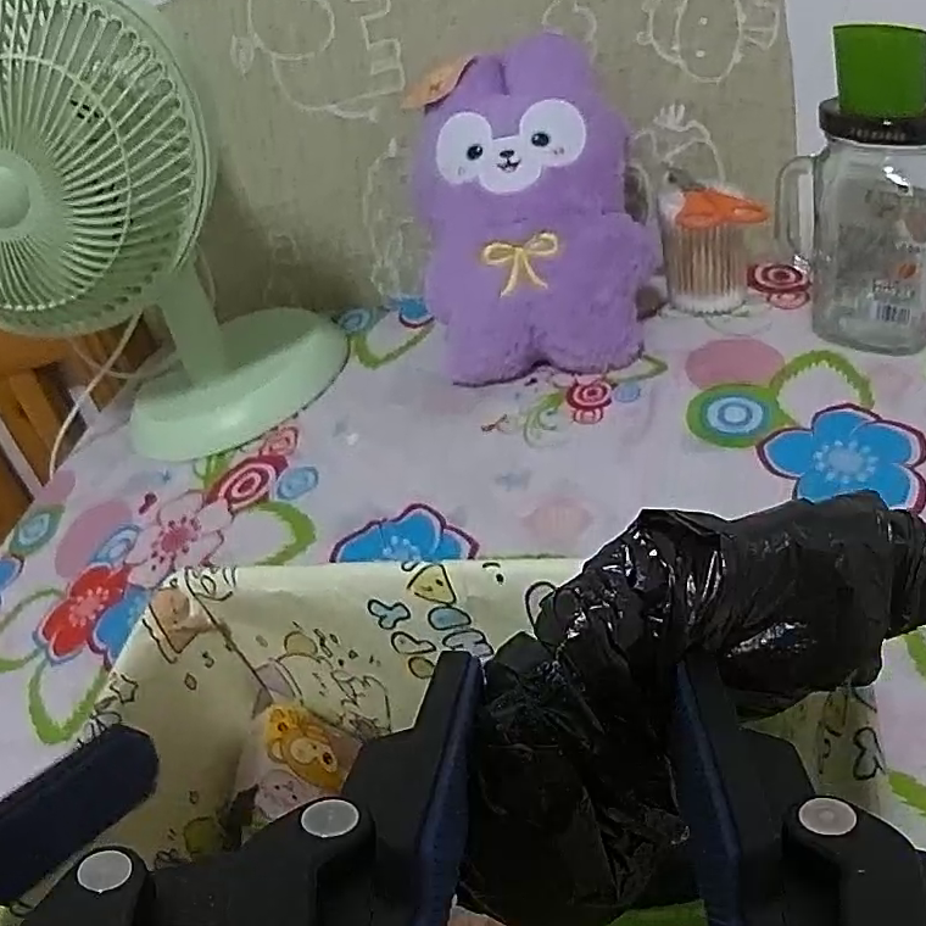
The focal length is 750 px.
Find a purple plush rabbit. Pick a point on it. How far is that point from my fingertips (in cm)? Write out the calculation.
Where the fingertips would meet: at (579, 693), depth ≈ 12.9 cm
Purple plush rabbit: at (523, 223), depth ≈ 39.6 cm
Forward = object depth − fingertip depth = 39.6 − 12.9 = 26.7 cm
Right of the fingertips ≈ -2.9 cm
Down from the fingertips ≈ -18.1 cm
Total distance = √(forward² + right² + down²) = √(26.7² + (-2.9)² + (-18.1)²) = 32.4 cm
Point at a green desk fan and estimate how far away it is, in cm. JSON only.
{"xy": [56, 185], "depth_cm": 28.1}
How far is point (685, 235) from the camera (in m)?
0.434
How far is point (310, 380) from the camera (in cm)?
46.4
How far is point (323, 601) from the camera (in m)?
0.195
